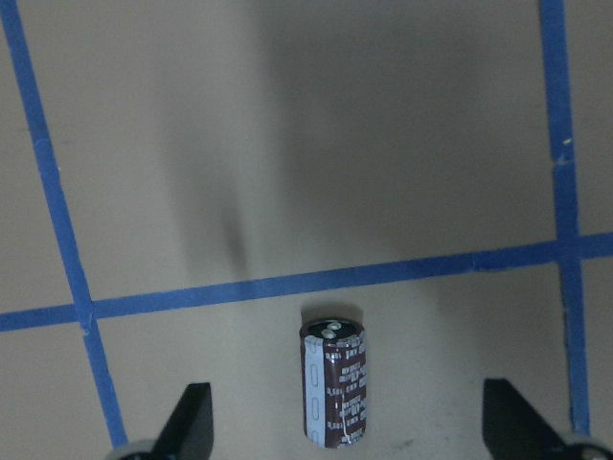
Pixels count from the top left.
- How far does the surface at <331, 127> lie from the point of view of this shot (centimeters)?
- 20.3cm
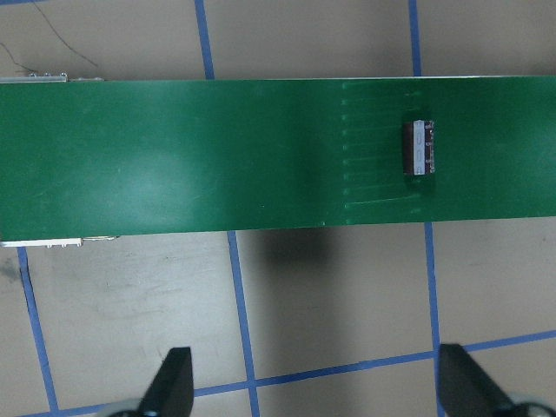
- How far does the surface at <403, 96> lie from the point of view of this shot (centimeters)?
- 41.2cm
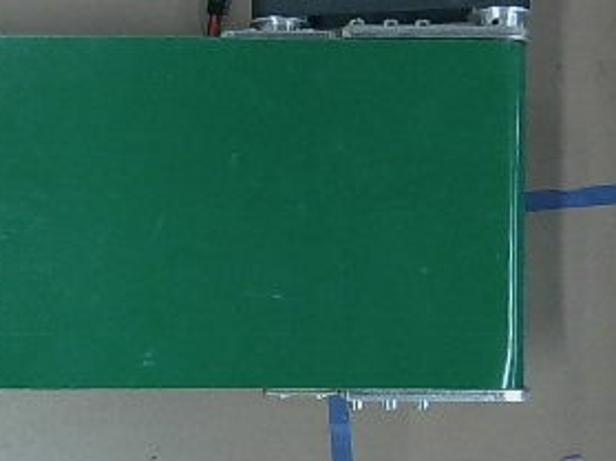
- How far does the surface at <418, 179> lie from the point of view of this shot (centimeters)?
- 43.9cm
